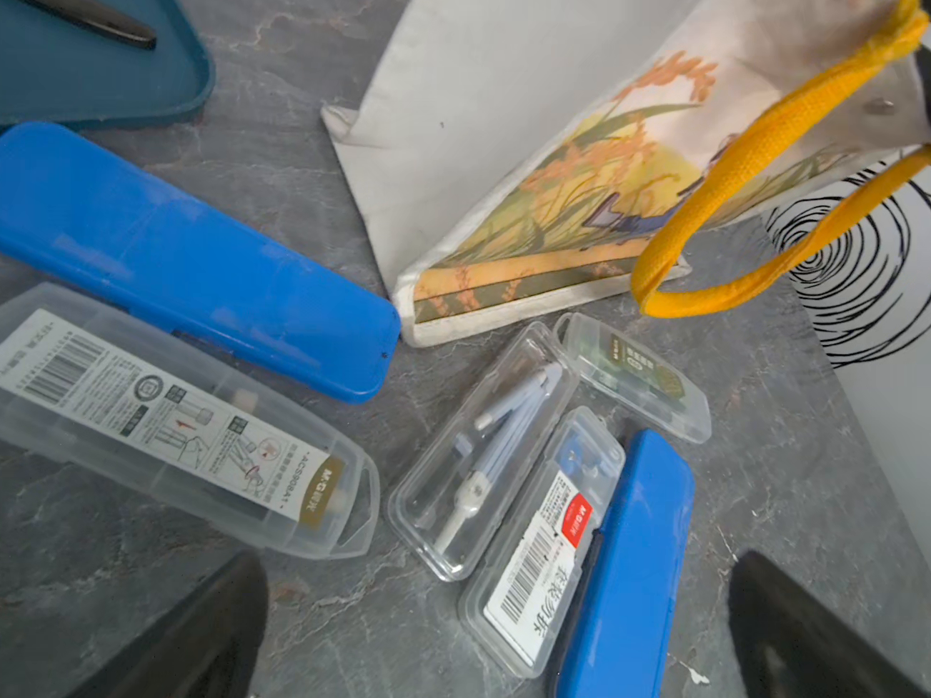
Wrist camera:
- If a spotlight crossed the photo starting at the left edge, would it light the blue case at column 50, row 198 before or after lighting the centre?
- Before.
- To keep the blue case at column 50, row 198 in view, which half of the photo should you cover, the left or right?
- Right.
